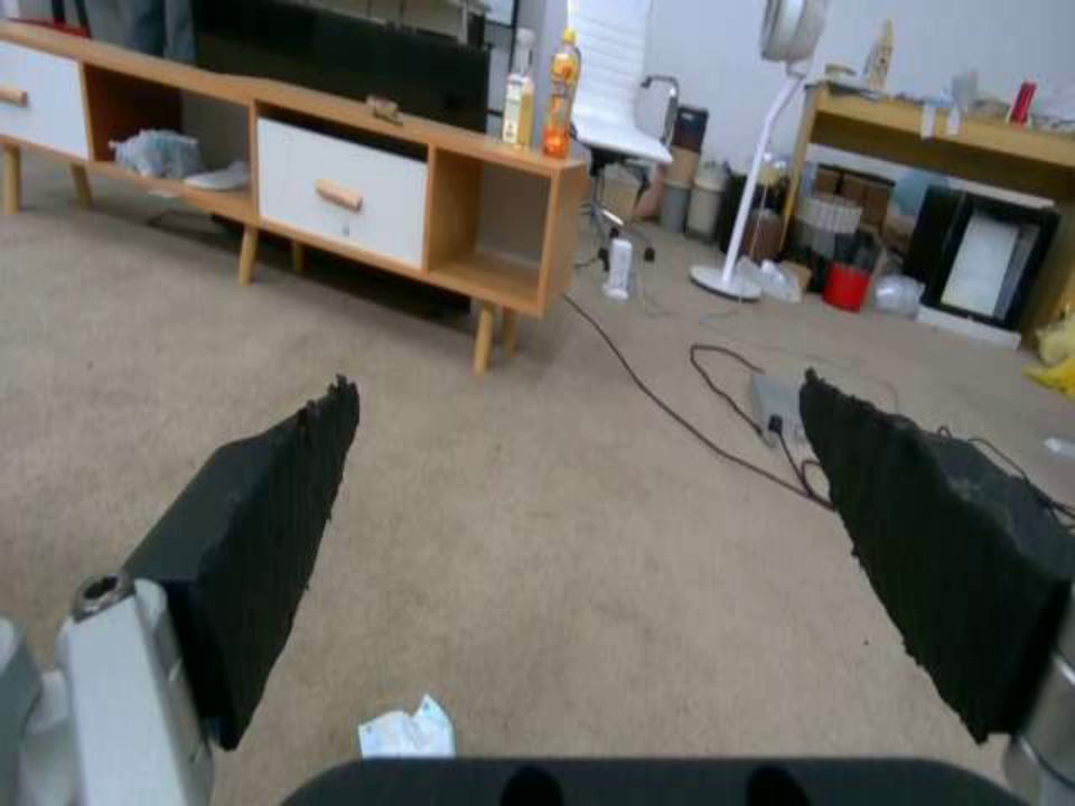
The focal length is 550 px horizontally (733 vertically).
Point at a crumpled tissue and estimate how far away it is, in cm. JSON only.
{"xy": [408, 731], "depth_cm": 55.3}
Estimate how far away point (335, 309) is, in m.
1.456
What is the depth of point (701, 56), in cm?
381.7
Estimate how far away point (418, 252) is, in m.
1.270
